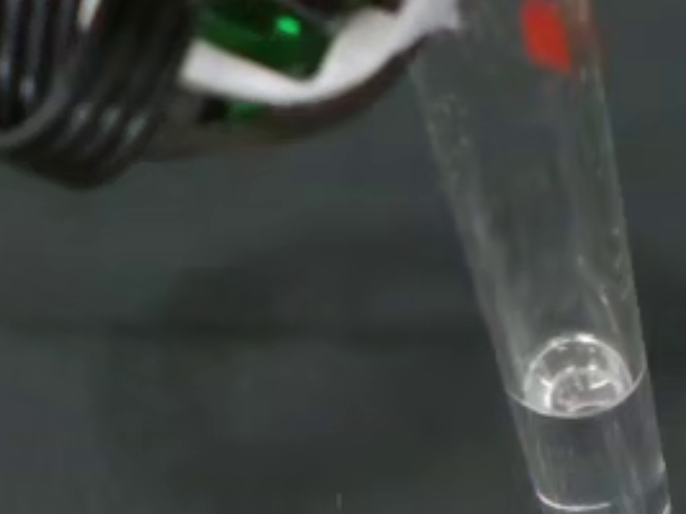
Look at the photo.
- camera proximity pixel (671, 106) vs pixel (78, 389): Pixel (78, 389)
- pixel (610, 430)–pixel (530, 494) distance: 104 millimeters
- deeper of pixel (191, 170) and pixel (209, 381): Pixel (191, 170)
- depth of pixel (253, 312): 495 millimeters
- estimated depth of pixel (610, 430): 336 millimeters
